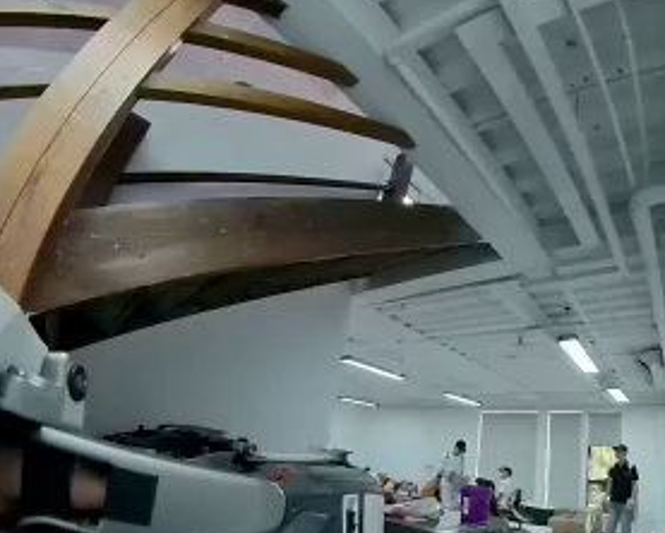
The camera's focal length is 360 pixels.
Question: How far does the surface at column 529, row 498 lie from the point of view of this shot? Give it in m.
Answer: 3.759 m

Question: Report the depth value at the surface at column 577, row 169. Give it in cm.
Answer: 133.5 cm

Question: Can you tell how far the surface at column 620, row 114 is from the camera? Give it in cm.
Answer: 115.8 cm

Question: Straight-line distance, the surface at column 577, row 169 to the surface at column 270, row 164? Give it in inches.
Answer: 61.7 in

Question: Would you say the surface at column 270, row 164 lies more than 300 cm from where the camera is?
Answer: no

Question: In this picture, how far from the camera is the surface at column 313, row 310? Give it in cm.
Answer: 271.2 cm

